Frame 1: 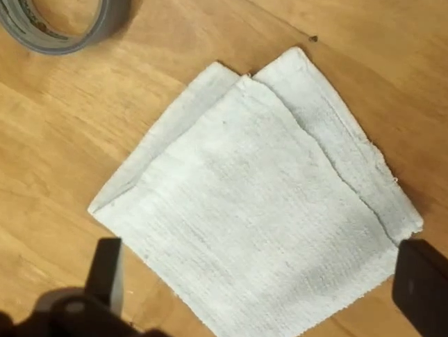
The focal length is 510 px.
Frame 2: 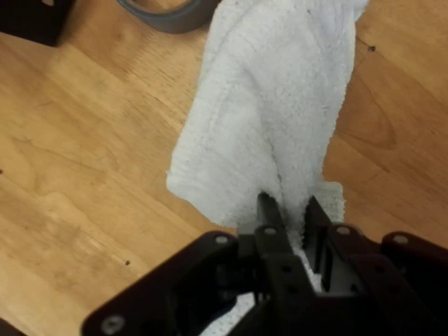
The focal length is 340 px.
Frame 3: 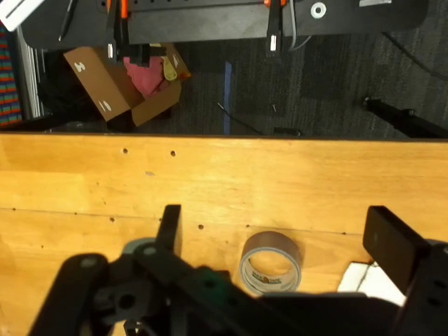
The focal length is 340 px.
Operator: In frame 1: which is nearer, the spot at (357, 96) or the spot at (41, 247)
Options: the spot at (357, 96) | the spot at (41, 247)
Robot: the spot at (357, 96)
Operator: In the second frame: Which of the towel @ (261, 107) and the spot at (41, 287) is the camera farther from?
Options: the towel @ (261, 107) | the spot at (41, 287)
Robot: the spot at (41, 287)
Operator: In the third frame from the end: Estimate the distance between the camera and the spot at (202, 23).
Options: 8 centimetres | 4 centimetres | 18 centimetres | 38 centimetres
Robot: 38 centimetres
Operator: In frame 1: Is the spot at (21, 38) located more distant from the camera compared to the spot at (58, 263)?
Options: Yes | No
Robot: No
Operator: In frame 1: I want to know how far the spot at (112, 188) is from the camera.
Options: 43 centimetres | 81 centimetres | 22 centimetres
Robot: 43 centimetres
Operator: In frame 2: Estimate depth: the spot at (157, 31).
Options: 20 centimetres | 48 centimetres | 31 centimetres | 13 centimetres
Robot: 31 centimetres
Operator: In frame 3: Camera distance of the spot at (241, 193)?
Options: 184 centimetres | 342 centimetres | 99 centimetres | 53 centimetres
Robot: 53 centimetres
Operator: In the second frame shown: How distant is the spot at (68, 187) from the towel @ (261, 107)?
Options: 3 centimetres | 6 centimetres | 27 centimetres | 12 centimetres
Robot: 27 centimetres
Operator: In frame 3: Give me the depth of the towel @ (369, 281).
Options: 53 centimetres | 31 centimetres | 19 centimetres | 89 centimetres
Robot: 53 centimetres
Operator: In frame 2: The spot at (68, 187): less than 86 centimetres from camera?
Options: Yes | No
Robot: Yes
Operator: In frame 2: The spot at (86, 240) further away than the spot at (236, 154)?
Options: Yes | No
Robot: Yes
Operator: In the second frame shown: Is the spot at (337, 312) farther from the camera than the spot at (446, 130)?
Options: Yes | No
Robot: No
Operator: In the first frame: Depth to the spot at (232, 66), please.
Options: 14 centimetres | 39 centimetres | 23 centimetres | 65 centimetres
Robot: 39 centimetres
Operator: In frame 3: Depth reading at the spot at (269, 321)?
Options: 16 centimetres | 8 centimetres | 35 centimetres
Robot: 8 centimetres
